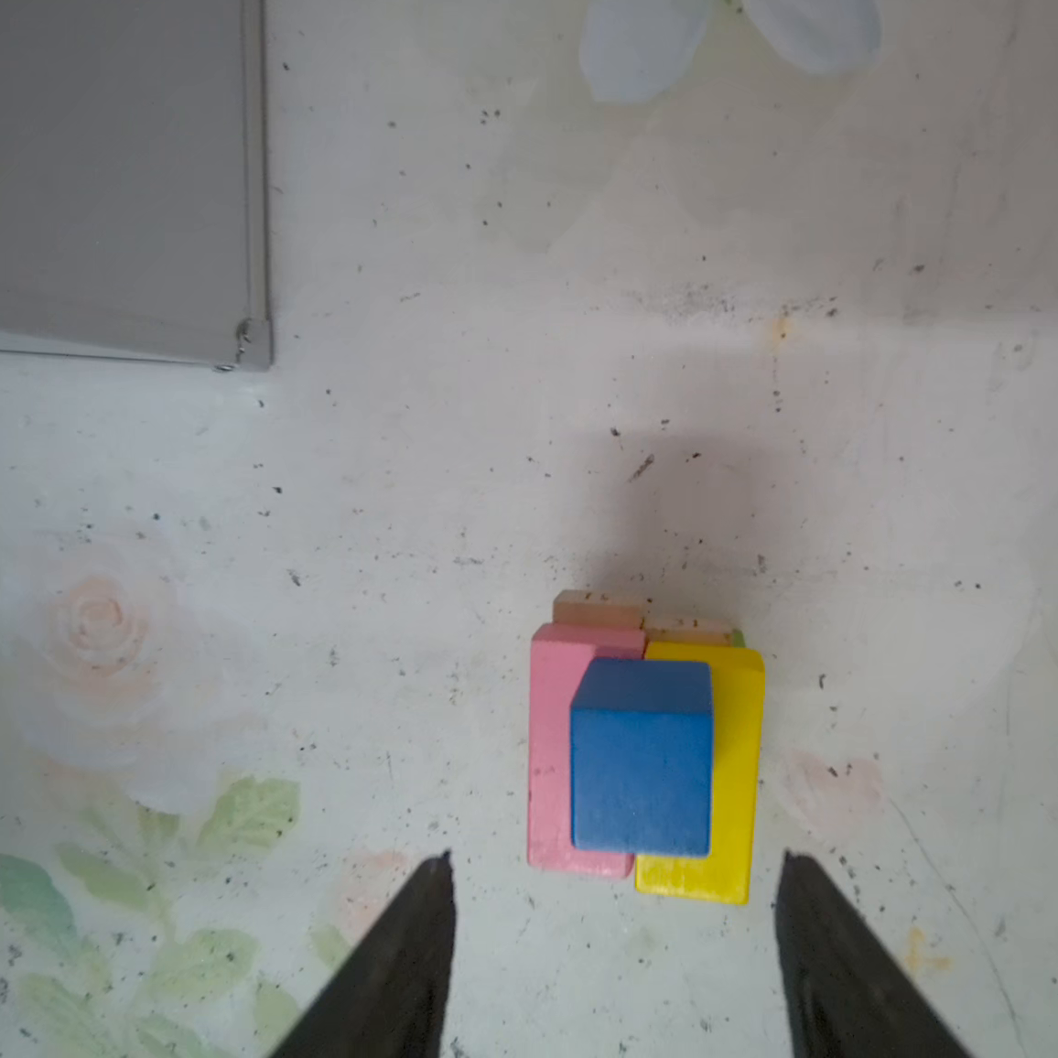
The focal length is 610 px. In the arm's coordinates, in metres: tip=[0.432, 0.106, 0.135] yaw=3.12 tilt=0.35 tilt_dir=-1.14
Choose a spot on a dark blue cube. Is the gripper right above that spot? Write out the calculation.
Dark blue cube: at (641, 777)
Going straight down, the gripper lands at: (633, 784)
Offset right in the image: about 0.002 m
Offset up in the image: about 0.001 m
Image right, in the arm's axes = (cos(yaw), sin(yaw)) = (cos(3.12), sin(3.12)) = (-1.000, 0.022)
Image up, in the arm's axes = (-sin(yaw), cos(yaw)) = (-0.022, -1.000)
Move = offset right * image right + offset up * image up = 0.002 * (-1.000, 0.022) + 0.001 * (-0.022, -1.000) = (-0.002, -0.001) m
Target = tip + move = (0.432, 0.106) + (-0.002, -0.001) = (0.430, 0.105) m
Distance to move = sqrt((-0.002)^2 + (-0.001)^2) = 0.002 m
Lined up (within 0.02 m)? 0.002 < 0.02, so yes
